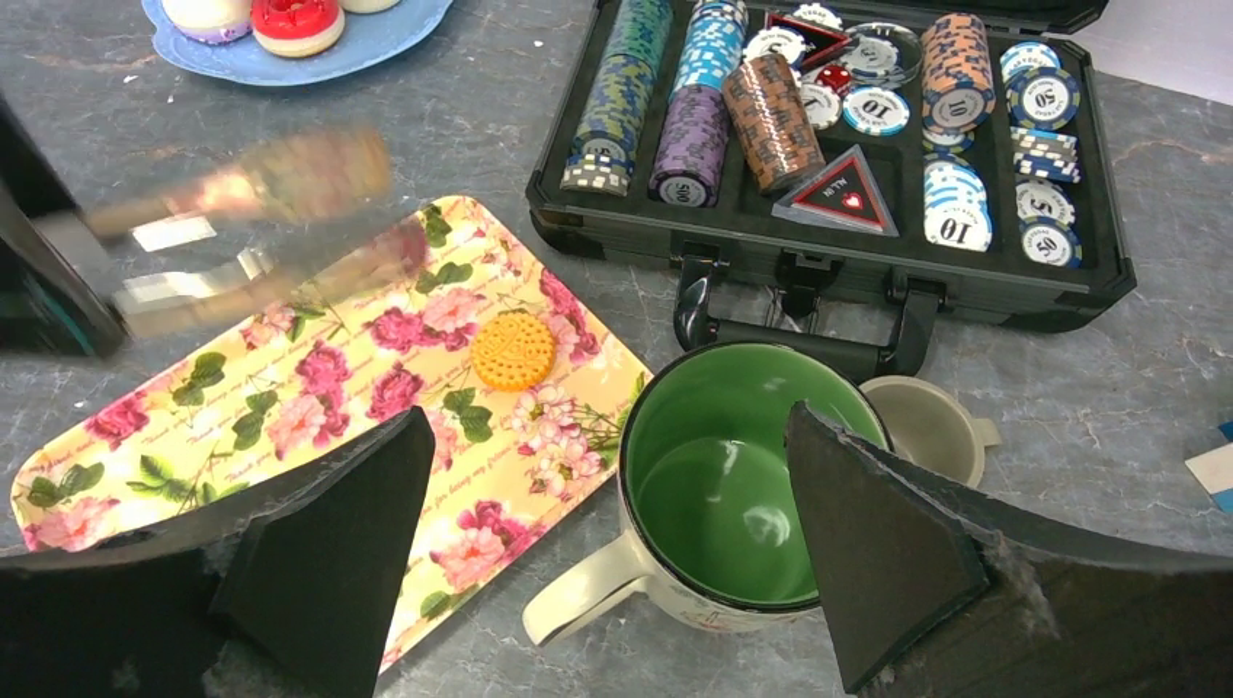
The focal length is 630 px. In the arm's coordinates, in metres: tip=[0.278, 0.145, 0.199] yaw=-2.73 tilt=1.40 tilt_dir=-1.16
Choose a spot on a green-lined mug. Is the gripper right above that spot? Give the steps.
Green-lined mug: pixel (708, 553)
Going straight down, the gripper lands at: (613, 523)
Error right in the image ≈ 0.047 m
Error up in the image ≈ 0.007 m, ignoring height (the point only appears below the landing spot because of the viewpoint)
Image right, in the arm's axes = (cos(yaw), sin(yaw)) = (cos(-2.73), sin(-2.73)) = (-0.916, -0.400)
Image up, in the arm's axes = (-sin(yaw), cos(yaw)) = (0.400, -0.916)
Move = error right × image right + error up × image up = 0.047 × (-0.916, -0.400) + 0.007 × (0.400, -0.916) = (-0.040, -0.025) m
Goal = tip + move = (0.278, 0.145) + (-0.040, -0.025) = (0.238, 0.120) m
Length of the move = √((-0.040)² + (-0.025)²) = 0.047 m
Lined up (within 0.02 m)? 0.047 ≥ 0.02, so no
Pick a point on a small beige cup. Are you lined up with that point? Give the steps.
Small beige cup: pixel (940, 436)
Going straight down, the gripper lands at: (613, 523)
Error right in the image ≈ 0.159 m
Error up in the image ≈ 0.055 m
Image right, in the arm's axes = (cos(yaw), sin(yaw)) = (cos(-2.73), sin(-2.73)) = (-0.916, -0.400)
Image up, in the arm's axes = (-sin(yaw), cos(yaw)) = (0.400, -0.916)
Move = error right × image right + error up × image up = 0.159 × (-0.916, -0.400) + 0.055 × (0.400, -0.916) = (-0.124, -0.114) m
Goal = tip + move = (0.278, 0.145) + (-0.124, -0.114) = (0.154, 0.031) m
Length of the move = √((-0.124)² + (-0.114)²) = 0.168 m
Lined up (within 0.02 m)? 0.168 ≥ 0.02, so no
